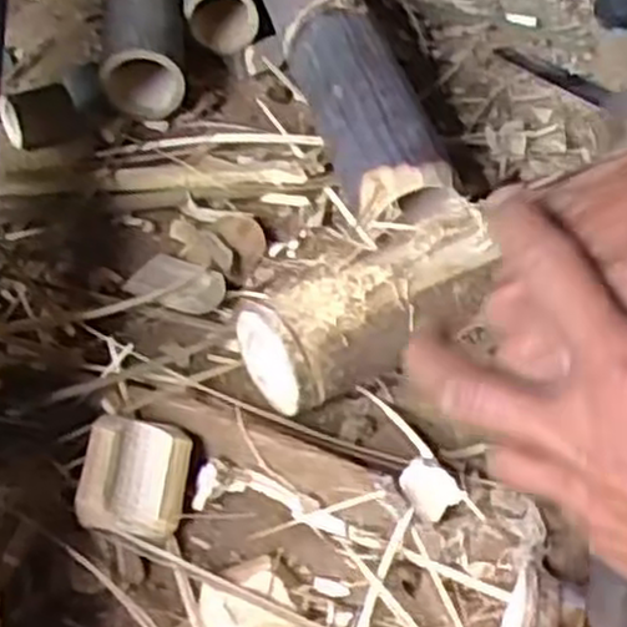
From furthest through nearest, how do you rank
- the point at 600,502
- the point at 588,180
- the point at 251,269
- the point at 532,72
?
the point at 532,72 → the point at 251,269 → the point at 588,180 → the point at 600,502

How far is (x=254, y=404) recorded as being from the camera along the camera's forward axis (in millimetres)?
523

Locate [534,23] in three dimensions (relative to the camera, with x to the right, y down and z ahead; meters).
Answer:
(0.185, -0.244, 0.808)

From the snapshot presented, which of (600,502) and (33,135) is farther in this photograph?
(33,135)

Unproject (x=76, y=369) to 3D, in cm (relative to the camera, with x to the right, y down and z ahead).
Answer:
(-12.3, 2.9, 51.1)

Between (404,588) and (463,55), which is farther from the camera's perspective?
(463,55)

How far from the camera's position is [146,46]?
64.8 cm

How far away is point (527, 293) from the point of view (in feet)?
1.076

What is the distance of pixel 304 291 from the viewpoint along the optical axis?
49.0cm

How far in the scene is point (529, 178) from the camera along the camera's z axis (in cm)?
65.8

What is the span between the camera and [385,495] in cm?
46.5

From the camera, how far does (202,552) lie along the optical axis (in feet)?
1.518

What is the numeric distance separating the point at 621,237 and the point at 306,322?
0.638ft

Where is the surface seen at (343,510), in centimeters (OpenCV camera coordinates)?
(1.5, 9.6, 47.9)

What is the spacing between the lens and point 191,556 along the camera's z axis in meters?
0.463

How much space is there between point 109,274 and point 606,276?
0.336 meters

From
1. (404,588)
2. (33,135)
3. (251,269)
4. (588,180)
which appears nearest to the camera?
(588,180)

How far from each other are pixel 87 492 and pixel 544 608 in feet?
0.688

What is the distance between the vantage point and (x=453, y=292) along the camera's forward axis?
1.697 feet

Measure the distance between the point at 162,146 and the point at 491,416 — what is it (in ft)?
1.255

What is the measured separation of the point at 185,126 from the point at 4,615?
356 mm

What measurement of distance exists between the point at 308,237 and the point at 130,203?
0.113m

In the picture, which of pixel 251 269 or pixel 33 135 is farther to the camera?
pixel 33 135
